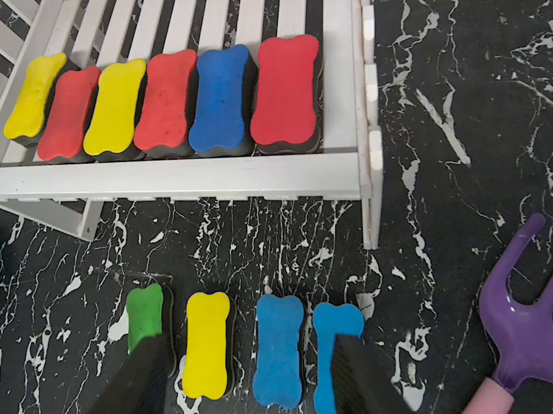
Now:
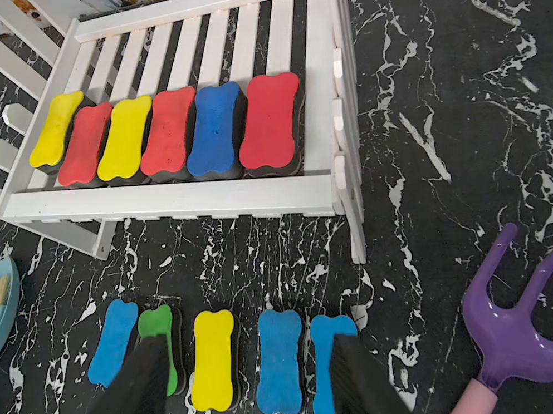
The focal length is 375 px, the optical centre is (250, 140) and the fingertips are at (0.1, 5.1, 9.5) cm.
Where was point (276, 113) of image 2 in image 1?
[292, 81]
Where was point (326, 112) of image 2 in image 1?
[348, 82]
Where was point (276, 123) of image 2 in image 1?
[292, 93]
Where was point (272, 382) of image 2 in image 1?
[269, 371]
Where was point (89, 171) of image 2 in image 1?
[73, 144]
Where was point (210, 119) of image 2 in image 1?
[214, 86]
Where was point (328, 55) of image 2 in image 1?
[353, 16]
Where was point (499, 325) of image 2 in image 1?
[518, 322]
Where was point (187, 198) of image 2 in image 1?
[188, 177]
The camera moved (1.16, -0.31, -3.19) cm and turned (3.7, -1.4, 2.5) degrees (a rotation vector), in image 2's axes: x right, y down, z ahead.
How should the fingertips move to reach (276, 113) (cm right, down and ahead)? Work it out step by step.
Same point in image 1: (292, 81)
Lens distortion: small
With the camera's turn undone = (292, 81) rotated by (-3.7, 1.4, -2.5) degrees = (299, 103)
Parallax in x = 299 - 276 = 23 px
Pixels from centre = 299 - 250 = 49 px
Depth = (focal length * move right - pixels from centre * move ahead) / parallax = (375 * 1.16 - 49 * (-3.19)) / 23 = (435 - (-156.31)) / 23 = 591.31 / 23 = 25.7 cm
Right of the camera = (x - centre x) * depth / focal length = (276 - 250) * 25.7 / 375 = 1.8 cm
Down from the camera = (y - centre y) * depth / focal length = (113 - 140) * 25.7 / 375 = -1.9 cm
From the fingertips = (right, down, depth) - fingertips = (1.8, -1.9, 25.7) - (0.1, 5.1, 9.5) = (1.7, -7.0, 16.2) cm
Between the fingers? no
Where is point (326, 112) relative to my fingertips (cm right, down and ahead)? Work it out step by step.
Same point in image 1: (348, 82)
Lens distortion: small
With the camera's turn undone = (348, 82) rotated by (-3.7, 1.4, -2.5) degrees = (355, 102)
Parallax in x = 355 - 326 = 29 px
Pixels from centre = 355 - 250 = 105 px
Depth = (focal length * move right - pixels from centre * move ahead) / parallax = (375 * 1.16 - 105 * (-3.19)) / 29 = (435 - (-334.95)) / 29 = 769.95 / 29 = 26.6 cm
Right of the camera = (x - centre x) * depth / focal length = (326 - 250) * 26.6 / 375 = 5.4 cm
Down from the camera = (y - centre y) * depth / focal length = (112 - 140) * 26.6 / 375 = -2.0 cm
From the fingertips = (right, down, depth) - fingertips = (5.4, -2.0, 26.6) - (0.1, 5.1, 9.5) = (5.3, -7.1, 17.1) cm
Between the fingers? no
